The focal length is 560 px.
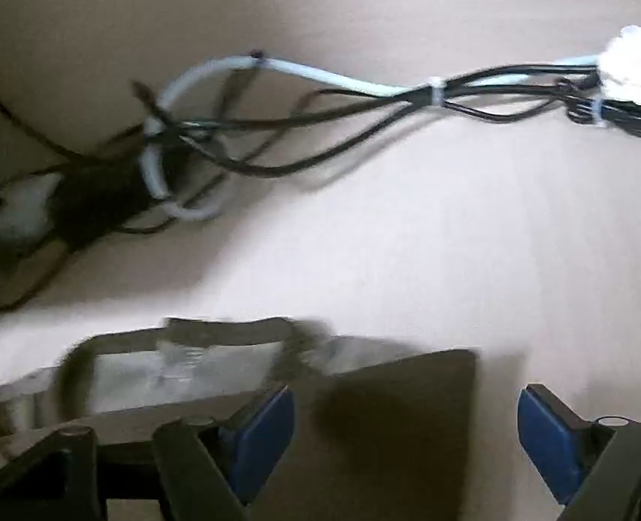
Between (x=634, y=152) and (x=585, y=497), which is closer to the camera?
(x=585, y=497)

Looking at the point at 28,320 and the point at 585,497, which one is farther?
the point at 28,320

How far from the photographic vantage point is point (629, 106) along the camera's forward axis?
0.814 ft

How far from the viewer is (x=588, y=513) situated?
0.198 ft

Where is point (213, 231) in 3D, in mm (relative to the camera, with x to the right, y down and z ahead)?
(-68, -19, 348)

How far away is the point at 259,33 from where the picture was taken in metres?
0.335

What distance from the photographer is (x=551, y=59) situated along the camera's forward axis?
31.0 centimetres

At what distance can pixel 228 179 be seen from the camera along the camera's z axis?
1.225ft

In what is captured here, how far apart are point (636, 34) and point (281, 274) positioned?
234 mm

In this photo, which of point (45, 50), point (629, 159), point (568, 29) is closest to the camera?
point (629, 159)

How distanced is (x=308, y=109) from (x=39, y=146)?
0.238 metres

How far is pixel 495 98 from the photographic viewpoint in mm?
320

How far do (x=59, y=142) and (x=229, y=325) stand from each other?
0.257 m

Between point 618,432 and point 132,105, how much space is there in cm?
38.4

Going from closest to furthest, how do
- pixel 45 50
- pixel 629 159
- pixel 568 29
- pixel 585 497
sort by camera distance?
pixel 585 497
pixel 629 159
pixel 568 29
pixel 45 50

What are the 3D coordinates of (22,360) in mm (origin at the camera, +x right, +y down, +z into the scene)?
(-215, 68, 349)

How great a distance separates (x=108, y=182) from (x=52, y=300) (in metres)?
0.097

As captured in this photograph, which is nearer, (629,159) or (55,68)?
(629,159)

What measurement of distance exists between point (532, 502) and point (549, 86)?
0.239m

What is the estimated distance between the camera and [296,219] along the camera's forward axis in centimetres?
32.0

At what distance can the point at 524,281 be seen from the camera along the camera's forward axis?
0.227m

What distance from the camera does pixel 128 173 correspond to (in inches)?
14.67

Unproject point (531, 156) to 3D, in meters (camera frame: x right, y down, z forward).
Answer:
(0.111, -0.056, 0.276)
